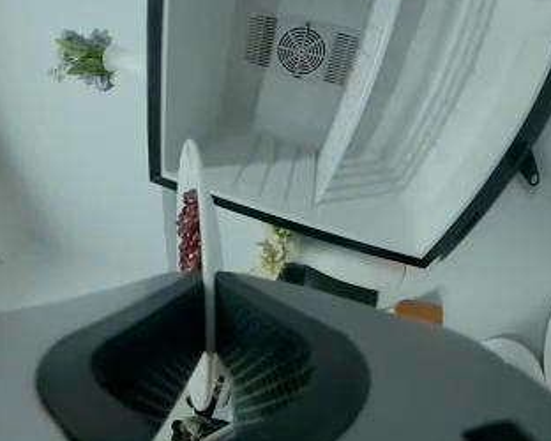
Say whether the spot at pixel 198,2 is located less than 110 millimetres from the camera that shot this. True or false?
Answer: false
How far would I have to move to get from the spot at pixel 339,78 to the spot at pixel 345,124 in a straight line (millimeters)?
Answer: around 138 millimetres
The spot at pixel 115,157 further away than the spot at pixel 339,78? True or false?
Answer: true
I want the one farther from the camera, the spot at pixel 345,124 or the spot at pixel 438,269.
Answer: the spot at pixel 438,269
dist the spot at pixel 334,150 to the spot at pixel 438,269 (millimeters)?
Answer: around 266 millimetres
